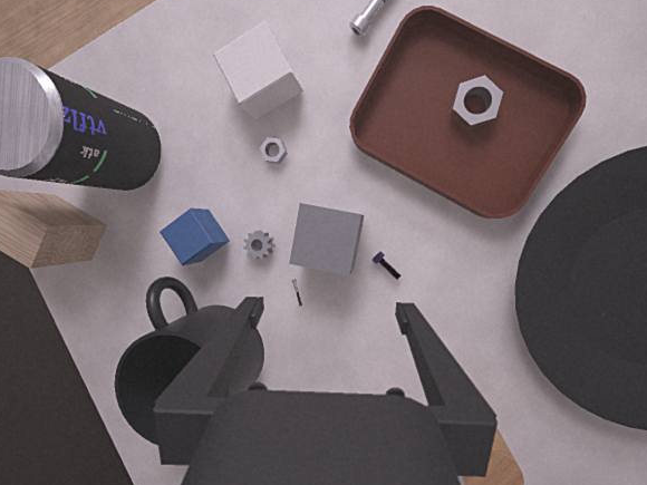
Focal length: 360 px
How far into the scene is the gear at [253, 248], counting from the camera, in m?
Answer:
0.315 m
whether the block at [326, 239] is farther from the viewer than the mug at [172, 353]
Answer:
no
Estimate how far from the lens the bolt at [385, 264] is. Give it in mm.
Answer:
299 mm
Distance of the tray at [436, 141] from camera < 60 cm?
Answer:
yes
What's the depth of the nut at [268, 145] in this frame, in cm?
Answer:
30.9 cm
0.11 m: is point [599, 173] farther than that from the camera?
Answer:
yes
